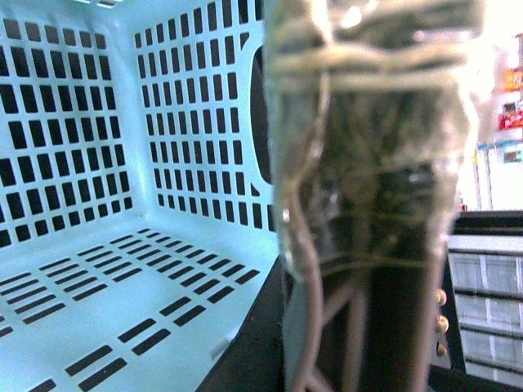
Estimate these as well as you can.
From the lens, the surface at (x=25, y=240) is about 0.282 metres away.
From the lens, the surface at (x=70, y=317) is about 0.227 metres away.
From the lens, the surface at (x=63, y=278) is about 0.271 metres away.
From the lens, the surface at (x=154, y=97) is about 0.325 metres away.
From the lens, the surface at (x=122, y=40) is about 0.315 metres away.
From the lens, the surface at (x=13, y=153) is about 0.266 metres away.
